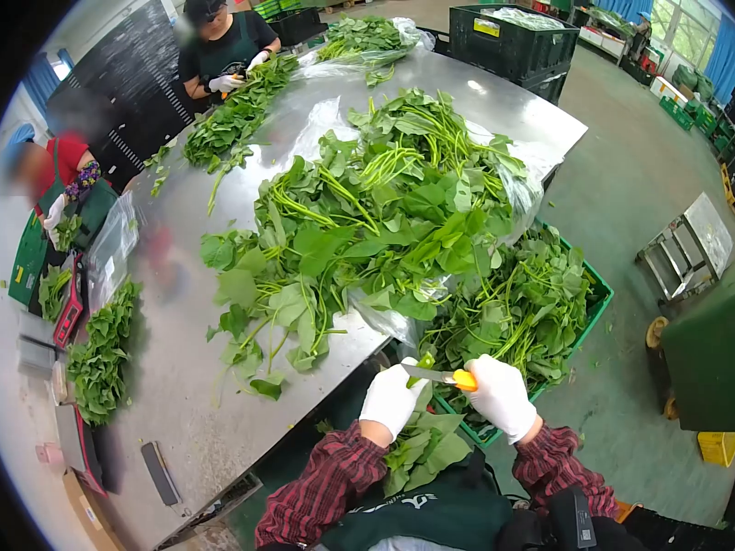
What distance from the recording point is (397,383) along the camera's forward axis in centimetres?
34.0

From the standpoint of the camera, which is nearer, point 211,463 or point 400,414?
point 400,414

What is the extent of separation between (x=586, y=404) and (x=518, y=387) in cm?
119.5

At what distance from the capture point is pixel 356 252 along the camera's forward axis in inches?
17.90

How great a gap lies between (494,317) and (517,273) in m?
0.12

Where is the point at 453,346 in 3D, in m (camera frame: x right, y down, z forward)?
(0.205, 0.171, 0.641)

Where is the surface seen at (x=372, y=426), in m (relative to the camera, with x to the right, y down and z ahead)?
(0.003, 0.184, 0.311)

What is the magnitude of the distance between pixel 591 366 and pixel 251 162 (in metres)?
1.70

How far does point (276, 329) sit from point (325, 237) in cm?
21.3

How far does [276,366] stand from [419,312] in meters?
0.28

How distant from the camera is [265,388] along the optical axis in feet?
1.49

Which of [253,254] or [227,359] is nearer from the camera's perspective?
[253,254]

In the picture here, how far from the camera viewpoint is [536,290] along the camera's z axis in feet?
1.74

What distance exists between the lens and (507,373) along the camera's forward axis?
0.32m

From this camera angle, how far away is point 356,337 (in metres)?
0.48

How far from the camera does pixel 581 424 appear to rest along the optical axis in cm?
95.8

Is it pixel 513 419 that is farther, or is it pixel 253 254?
pixel 253 254

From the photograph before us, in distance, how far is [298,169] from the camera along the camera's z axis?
1.588 feet

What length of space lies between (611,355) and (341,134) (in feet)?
5.21

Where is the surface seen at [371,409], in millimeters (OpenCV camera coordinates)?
(2, 171, 332)

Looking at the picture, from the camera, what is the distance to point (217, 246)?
1.620 feet
